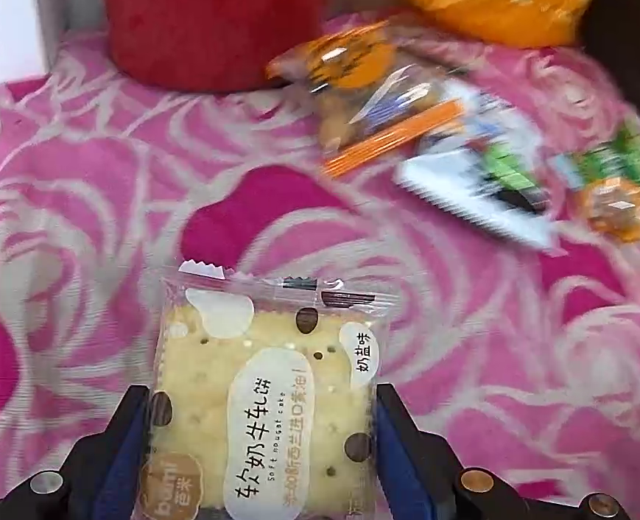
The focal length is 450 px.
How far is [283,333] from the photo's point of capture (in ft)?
0.380

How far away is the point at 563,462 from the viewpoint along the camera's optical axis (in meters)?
0.145

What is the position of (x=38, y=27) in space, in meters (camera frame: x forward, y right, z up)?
(0.187, -0.147, 0.129)

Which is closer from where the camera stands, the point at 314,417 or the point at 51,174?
the point at 314,417

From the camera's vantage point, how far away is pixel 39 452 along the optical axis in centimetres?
10.8

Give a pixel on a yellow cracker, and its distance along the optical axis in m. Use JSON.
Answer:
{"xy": [252, 363], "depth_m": 0.108}

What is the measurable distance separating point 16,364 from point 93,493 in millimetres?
78

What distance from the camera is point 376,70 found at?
0.616 feet

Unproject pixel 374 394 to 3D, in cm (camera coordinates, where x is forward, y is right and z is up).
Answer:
(11.6, 1.5, -3.5)

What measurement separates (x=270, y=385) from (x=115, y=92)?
17.7 cm

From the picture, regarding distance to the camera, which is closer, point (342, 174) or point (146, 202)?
point (146, 202)

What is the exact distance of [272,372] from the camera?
0.109 meters

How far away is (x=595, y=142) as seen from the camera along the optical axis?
0.270 m

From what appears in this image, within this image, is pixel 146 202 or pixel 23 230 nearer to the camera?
pixel 23 230

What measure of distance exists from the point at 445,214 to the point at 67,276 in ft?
0.515

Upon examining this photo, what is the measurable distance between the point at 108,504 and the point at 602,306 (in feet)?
0.726

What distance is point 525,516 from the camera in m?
0.067

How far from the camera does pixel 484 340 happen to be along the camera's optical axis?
0.167 meters
